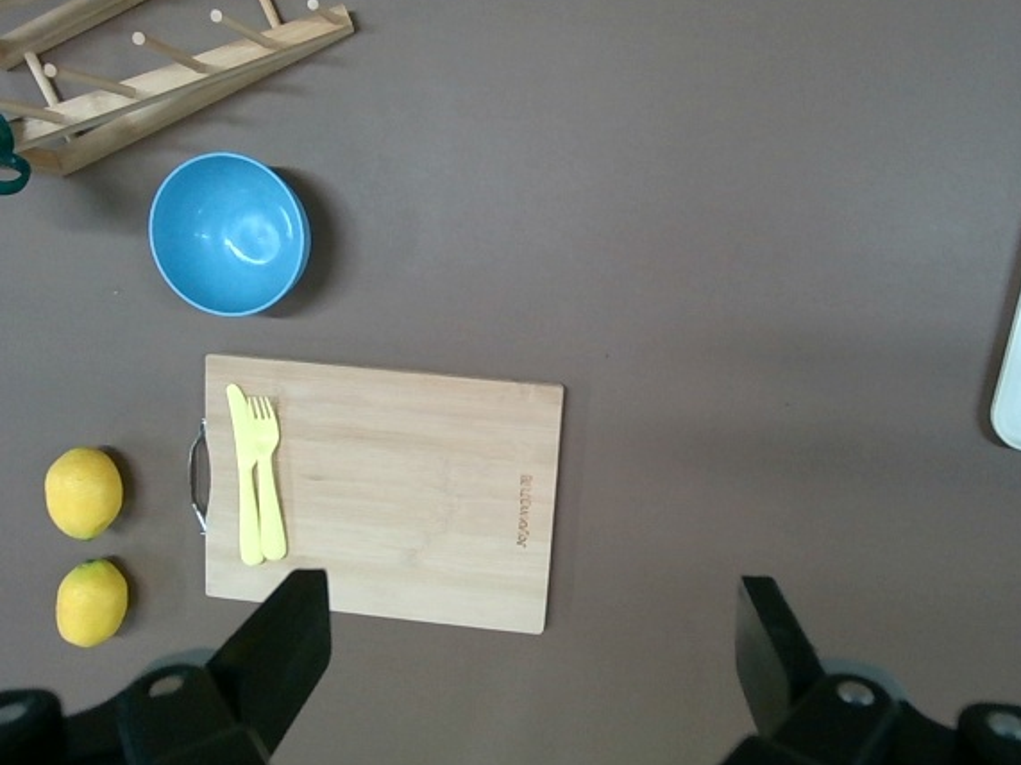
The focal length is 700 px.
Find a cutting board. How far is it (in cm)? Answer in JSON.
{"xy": [419, 478], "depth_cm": 63.9}
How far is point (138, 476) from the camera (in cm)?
66.5
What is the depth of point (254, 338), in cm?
64.0
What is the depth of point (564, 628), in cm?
66.4
